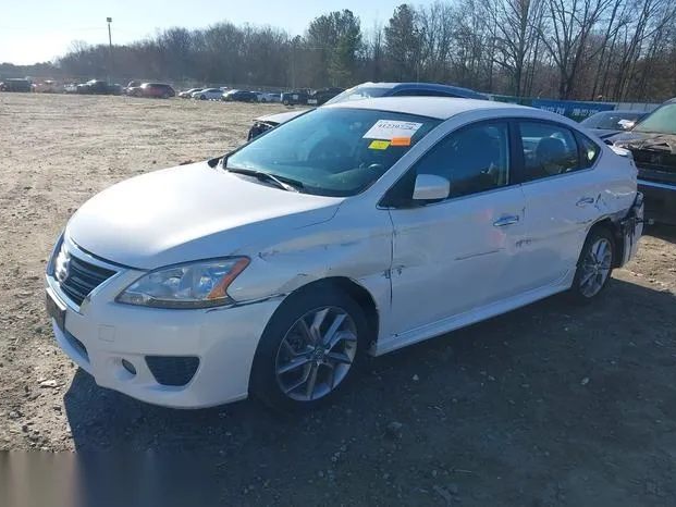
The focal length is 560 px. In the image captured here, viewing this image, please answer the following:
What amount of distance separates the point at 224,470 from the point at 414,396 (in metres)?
1.26

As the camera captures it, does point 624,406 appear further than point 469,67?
No

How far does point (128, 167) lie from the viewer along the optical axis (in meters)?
11.1

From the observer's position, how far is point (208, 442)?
2.96 m

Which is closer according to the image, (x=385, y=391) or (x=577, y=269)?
(x=385, y=391)

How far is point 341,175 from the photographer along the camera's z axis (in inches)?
138

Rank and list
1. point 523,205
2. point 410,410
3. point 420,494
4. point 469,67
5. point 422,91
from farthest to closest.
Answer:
point 469,67, point 422,91, point 523,205, point 410,410, point 420,494

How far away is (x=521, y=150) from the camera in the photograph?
13.7 feet

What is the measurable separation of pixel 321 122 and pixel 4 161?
378 inches

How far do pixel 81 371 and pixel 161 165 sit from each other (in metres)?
8.35

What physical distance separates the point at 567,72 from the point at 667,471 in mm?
66287

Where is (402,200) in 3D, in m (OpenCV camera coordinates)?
(0.38, -0.31, 3.34)

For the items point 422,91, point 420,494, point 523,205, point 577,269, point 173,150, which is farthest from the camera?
point 173,150

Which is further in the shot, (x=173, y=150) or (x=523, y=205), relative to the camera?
(x=173, y=150)

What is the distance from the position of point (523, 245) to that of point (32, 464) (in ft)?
10.9

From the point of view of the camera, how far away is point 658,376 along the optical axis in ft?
12.8

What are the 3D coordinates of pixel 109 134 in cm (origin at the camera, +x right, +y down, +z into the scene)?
(-694, -362, 1714)

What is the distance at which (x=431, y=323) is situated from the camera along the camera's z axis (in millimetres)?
3669

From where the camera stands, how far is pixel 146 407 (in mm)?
3199

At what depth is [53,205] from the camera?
775 cm

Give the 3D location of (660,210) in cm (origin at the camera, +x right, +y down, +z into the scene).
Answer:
(418, -56, 729)

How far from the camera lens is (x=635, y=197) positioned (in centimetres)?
528

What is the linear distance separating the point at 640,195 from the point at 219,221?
4.31 m
